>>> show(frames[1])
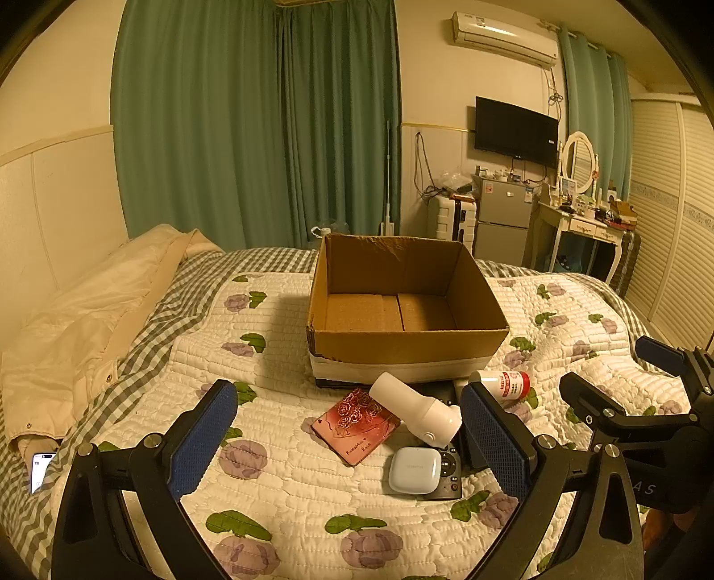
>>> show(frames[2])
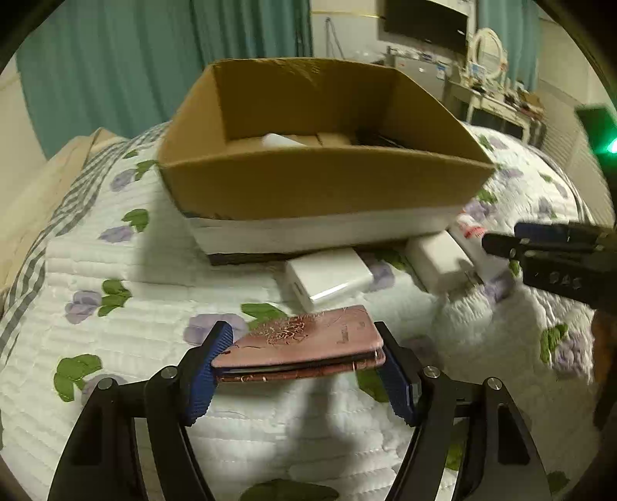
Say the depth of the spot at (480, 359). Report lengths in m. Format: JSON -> {"value_m": 0.131}
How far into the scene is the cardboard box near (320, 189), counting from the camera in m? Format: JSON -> {"value_m": 0.118}
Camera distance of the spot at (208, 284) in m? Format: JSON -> {"value_m": 0.171}
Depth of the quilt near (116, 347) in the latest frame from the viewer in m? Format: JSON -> {"value_m": 0.117}
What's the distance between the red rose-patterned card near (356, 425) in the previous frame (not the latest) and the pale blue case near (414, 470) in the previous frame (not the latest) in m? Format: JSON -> {"value_m": 0.076}
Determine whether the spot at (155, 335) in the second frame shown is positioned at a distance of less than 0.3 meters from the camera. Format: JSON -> {"value": true}
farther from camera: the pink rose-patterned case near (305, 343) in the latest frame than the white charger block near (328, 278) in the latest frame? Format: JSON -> {"value": false}
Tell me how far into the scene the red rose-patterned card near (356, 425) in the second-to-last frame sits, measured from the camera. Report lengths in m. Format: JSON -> {"value_m": 0.263}
